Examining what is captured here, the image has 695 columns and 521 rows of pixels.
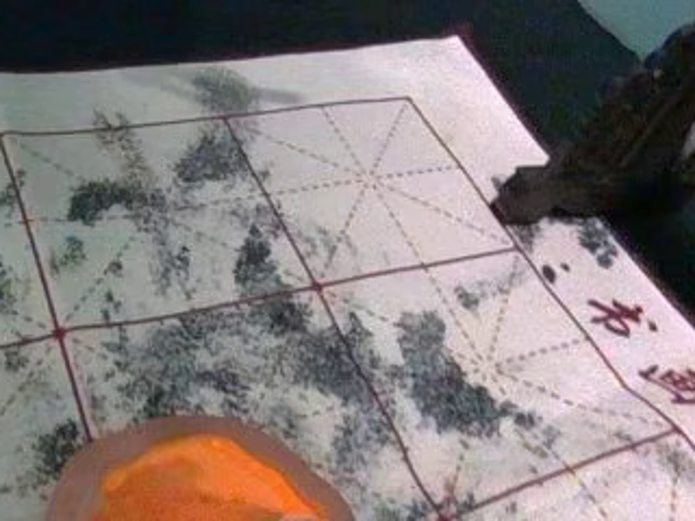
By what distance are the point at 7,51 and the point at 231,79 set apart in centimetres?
10.1

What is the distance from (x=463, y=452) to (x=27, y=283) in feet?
0.53

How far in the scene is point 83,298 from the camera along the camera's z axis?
0.29 metres

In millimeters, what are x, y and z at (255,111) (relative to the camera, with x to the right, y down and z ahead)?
(-43, -67, 388)

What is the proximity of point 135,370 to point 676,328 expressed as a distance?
0.726 ft

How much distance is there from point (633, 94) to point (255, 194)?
6.09 inches

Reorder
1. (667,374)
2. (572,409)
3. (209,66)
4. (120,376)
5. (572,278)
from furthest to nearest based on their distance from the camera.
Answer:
(209,66) → (572,278) → (667,374) → (572,409) → (120,376)

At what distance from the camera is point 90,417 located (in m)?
0.26

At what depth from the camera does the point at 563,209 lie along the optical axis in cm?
39.8

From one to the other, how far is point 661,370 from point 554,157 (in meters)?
0.10

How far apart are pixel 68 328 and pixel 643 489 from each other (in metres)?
0.20

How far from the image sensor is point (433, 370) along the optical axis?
31.6 centimetres

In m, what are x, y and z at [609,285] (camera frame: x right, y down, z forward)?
(0.109, 0.011, 0.373)

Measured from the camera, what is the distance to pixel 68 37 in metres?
0.39

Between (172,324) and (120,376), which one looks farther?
(172,324)

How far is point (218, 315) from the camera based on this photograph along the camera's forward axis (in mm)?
305

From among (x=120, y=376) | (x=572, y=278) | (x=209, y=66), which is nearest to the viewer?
(x=120, y=376)

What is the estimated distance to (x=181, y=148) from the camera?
358mm

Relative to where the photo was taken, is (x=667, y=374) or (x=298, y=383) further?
(x=667, y=374)

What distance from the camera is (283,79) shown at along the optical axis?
0.41 metres

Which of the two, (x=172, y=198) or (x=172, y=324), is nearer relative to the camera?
(x=172, y=324)

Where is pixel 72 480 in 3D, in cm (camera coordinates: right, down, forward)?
(-7.8, 6.3, 23.5)

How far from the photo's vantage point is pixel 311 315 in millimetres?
318
